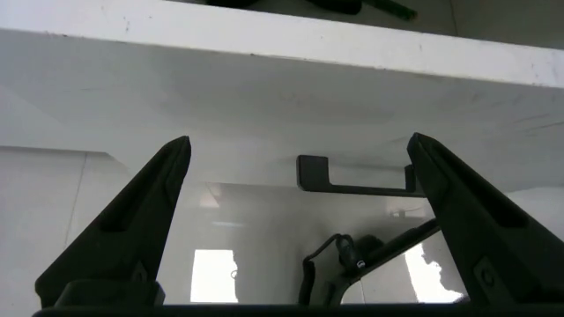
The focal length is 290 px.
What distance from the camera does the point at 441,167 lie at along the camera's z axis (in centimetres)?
10.7

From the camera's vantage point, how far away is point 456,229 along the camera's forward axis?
100mm

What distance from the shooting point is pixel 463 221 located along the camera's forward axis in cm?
9.6
